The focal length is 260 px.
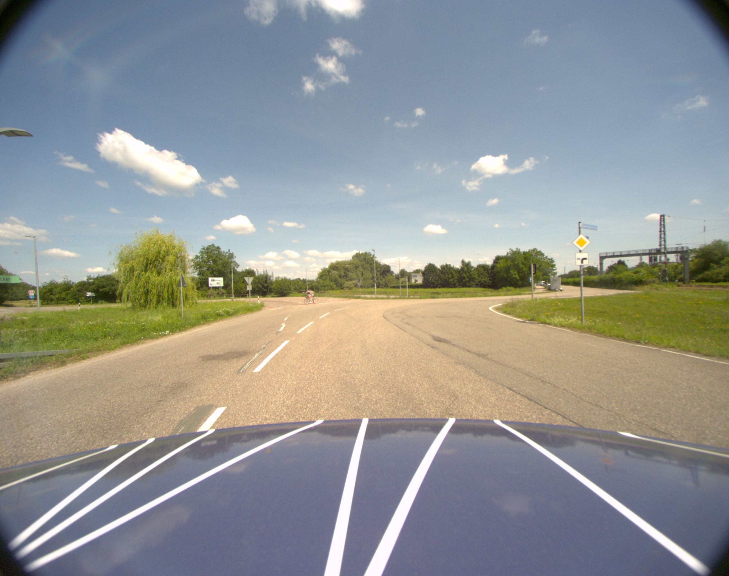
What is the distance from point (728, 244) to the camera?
2537 inches

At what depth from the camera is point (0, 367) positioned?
5521 mm

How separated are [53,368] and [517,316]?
15343 mm

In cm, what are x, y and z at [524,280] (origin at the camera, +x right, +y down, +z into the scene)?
(3541, -237, 5720)

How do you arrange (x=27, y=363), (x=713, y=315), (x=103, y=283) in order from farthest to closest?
(x=103, y=283)
(x=713, y=315)
(x=27, y=363)

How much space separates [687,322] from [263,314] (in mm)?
22807

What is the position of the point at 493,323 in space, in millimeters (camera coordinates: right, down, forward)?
(4884, 1242, 9799)

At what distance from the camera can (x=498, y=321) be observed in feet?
33.7

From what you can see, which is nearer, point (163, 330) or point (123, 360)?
point (123, 360)

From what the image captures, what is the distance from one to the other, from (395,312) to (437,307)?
3480 millimetres

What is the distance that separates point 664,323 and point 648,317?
1913mm

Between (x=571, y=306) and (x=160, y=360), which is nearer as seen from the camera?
(x=160, y=360)

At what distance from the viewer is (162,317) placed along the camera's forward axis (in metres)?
13.6

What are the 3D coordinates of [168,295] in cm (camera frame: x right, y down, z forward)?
(-2191, 46, 2848)

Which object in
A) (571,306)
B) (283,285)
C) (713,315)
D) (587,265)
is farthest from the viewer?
(283,285)

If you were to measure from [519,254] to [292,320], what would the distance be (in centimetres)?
5832

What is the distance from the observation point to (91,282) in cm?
6095

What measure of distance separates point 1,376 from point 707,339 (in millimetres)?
16672

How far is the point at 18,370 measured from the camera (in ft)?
18.6

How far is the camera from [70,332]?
9510mm

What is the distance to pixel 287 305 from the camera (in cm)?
3111

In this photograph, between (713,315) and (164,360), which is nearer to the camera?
(164,360)

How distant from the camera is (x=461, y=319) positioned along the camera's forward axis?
11.2m
